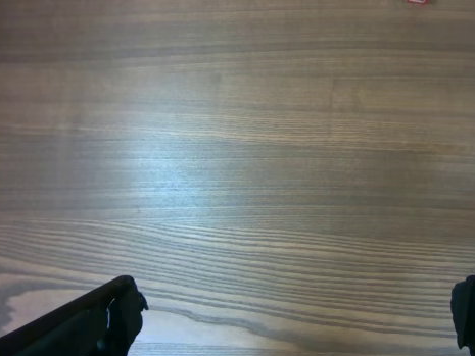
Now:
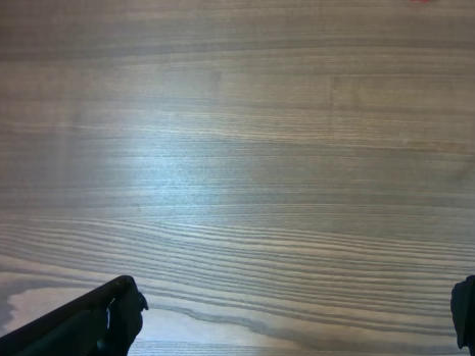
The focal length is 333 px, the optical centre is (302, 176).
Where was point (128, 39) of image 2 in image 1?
[128, 41]
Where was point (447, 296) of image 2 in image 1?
[446, 297]
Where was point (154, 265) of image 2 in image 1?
[154, 267]
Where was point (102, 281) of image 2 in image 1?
[101, 282]
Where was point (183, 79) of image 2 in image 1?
[183, 81]
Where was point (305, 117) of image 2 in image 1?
[305, 119]
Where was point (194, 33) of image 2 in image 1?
[194, 35]
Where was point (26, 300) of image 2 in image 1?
[25, 302]
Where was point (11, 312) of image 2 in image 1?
[10, 314]
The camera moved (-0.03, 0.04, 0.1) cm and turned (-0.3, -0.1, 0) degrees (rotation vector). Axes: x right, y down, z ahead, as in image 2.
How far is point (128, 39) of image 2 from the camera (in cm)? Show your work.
Match in image 1: (128, 41)
Lens distortion: small
Corrected for the turn = (128, 41) rotated by (0.3, 0.1, 0) degrees = (128, 39)
Shift in x = 128 - 128 = 0 px, too small to triangulate
Estimated depth ≈ 50.0 cm
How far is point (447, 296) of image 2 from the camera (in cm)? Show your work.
Match in image 1: (446, 297)
Lens distortion: small
Corrected for the turn = (446, 297) rotated by (0.3, 0.1, 0) degrees = (446, 295)
Shift in x = 446 - 447 = -1 px, too small to triangulate
Estimated depth ≈ 43.1 cm
